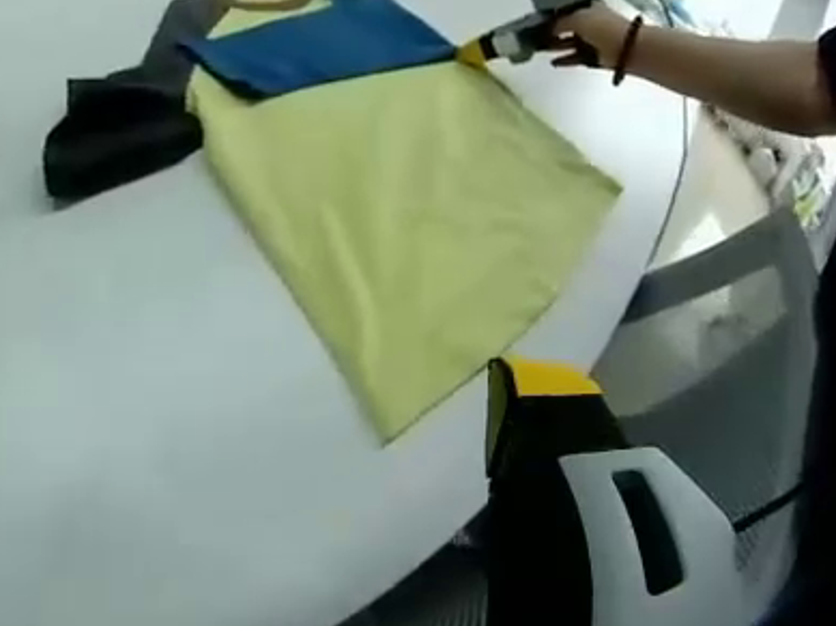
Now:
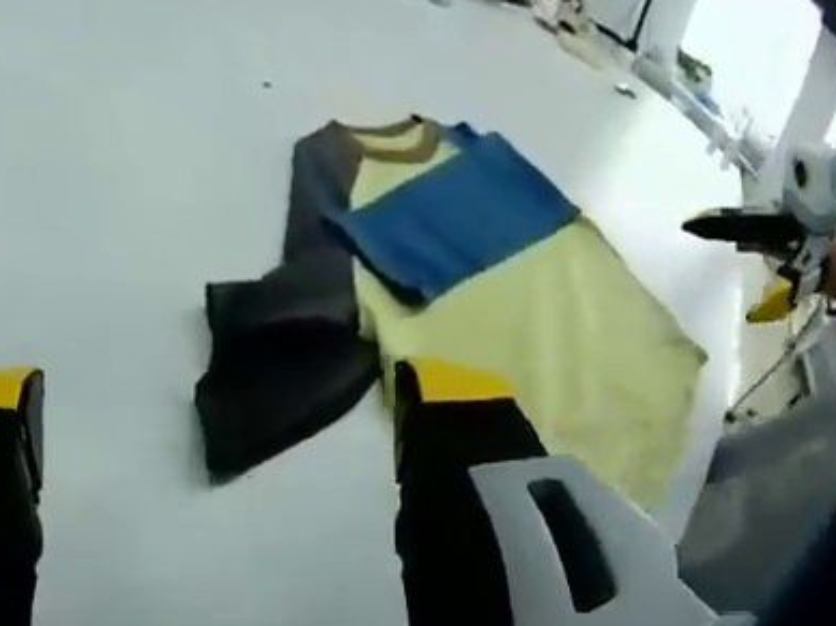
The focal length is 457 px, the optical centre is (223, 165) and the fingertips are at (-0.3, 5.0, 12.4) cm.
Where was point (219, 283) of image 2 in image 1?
[77, 79]
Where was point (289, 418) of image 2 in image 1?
[113, 154]
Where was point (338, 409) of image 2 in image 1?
[161, 158]
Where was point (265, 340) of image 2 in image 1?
[101, 106]
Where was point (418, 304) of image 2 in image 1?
[253, 99]
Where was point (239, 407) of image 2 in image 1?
[75, 147]
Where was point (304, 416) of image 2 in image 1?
[126, 155]
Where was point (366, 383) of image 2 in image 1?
[189, 144]
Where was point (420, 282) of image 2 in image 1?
[258, 84]
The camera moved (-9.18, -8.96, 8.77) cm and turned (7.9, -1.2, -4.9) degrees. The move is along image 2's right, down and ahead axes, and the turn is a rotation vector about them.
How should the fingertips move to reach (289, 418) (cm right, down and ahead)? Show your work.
In image 1: (113, 154)
Lens distortion: too large to triangulate
Depth by eye ≈ 18.3 cm
Right of the camera ≈ 3.0 cm
Down from the camera ≈ 11.5 cm
Offset = (right, down, depth) - fingertips = (3.0, 11.5, 18.3) - (-0.3, 5.0, 12.4) = (3.3, 6.5, 5.9) cm
Is that point where the fingertips would close? no
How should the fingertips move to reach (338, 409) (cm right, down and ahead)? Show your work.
In image 1: (161, 158)
Lens distortion: too large to triangulate
Depth by eye ≈ 19.9 cm
Right of the camera ≈ 5.7 cm
Down from the camera ≈ 12.2 cm
Offset = (right, down, depth) - fingertips = (5.7, 12.2, 19.9) - (-0.3, 5.0, 12.4) = (6.0, 7.2, 7.5) cm
Is that point where the fingertips would close? no
